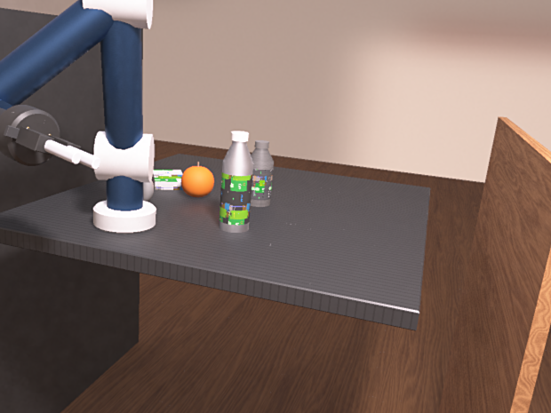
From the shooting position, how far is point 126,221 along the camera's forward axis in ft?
3.039

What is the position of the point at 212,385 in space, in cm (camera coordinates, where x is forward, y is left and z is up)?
(170.7, 19.8, -56.6)

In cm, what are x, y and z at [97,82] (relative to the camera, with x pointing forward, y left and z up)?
(145.2, 47.8, 33.3)

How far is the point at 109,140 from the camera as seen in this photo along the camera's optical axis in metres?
0.907

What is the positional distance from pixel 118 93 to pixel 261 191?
1.324ft

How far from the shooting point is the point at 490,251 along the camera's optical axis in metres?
1.162

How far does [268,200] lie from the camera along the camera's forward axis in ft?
3.891

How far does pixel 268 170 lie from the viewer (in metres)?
1.161

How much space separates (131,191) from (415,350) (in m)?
1.464

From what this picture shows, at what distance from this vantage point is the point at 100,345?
167.0 centimetres

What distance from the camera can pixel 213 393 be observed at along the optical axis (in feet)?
5.484

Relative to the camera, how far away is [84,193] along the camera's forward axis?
1164 mm

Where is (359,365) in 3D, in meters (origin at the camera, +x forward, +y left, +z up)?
(1.910, -0.291, -0.553)

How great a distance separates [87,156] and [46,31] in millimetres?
243

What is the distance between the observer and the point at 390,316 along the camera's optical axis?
0.754 metres

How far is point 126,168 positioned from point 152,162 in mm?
68

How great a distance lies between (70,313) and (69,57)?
89.5 cm

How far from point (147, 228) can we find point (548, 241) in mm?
621
